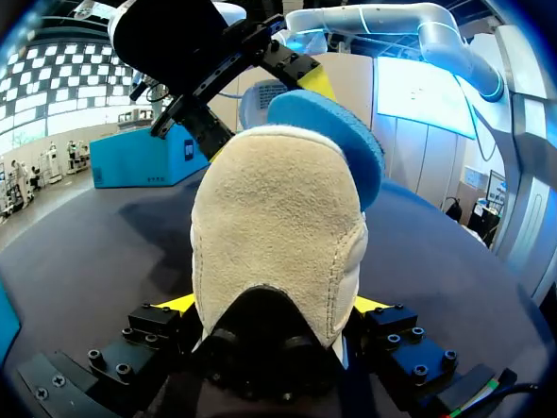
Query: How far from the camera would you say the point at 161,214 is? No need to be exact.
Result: 27 centimeters
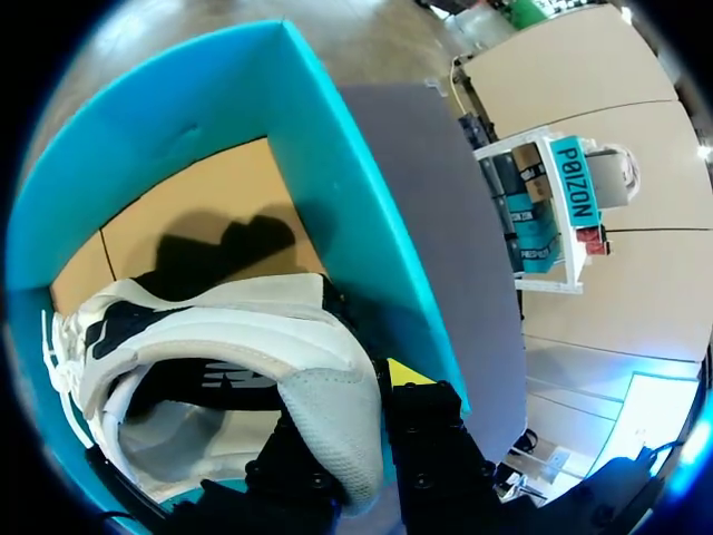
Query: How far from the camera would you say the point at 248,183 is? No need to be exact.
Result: 19 centimeters
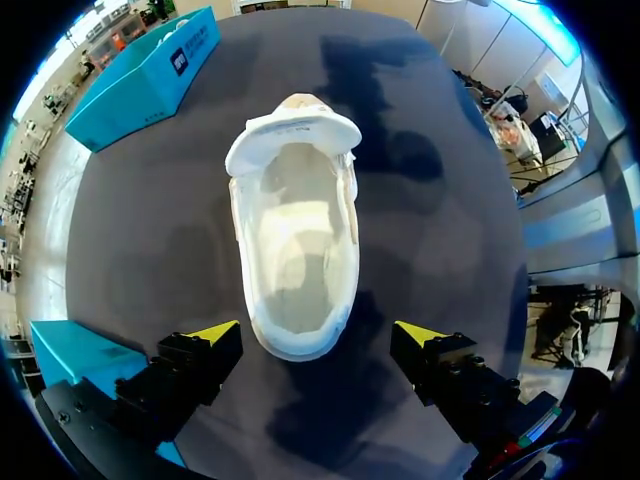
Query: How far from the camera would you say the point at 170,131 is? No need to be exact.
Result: 26 centimeters
